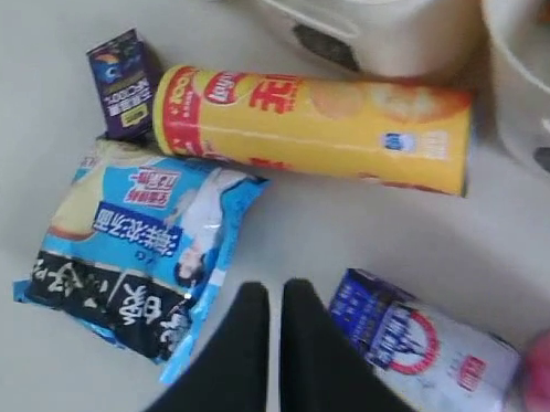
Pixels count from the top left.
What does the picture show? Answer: It shows a dark gripper over a pale surface with colourful packaged goods and some white containers.
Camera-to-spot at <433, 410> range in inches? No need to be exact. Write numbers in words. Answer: Thirteen inches.
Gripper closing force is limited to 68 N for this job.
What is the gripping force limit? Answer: 68 N
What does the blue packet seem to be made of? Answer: It seems to be made of thin, shiny plastic film.
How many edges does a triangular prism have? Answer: A triangular prism has nine edges.
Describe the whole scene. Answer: Several packaged items lie on a pale surface, including a crinkled blue packet, a yellow-orange cylindrical package and a small dark blue package. Another dark blue and white package is at the lower right, with parts of white containers at the top right. A dark gripper reaches in from the bottom edge.
